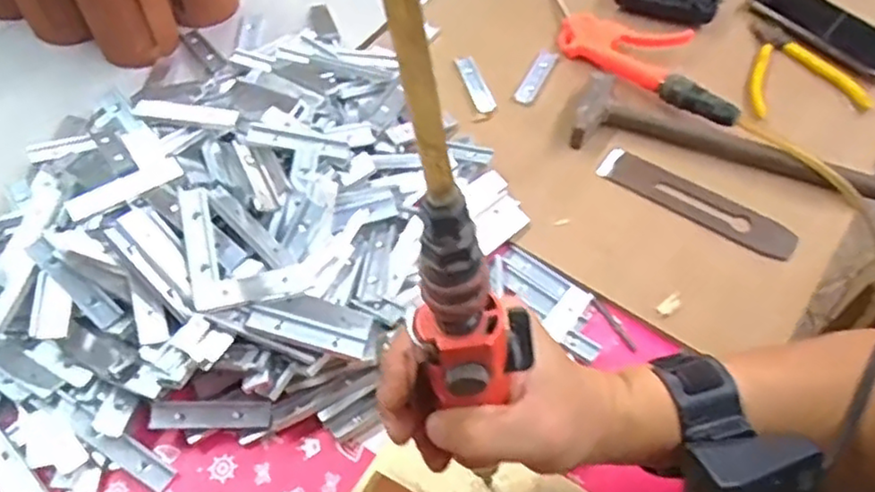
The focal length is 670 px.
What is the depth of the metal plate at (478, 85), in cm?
67.9
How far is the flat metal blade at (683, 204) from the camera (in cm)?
59.5
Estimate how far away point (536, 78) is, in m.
0.679
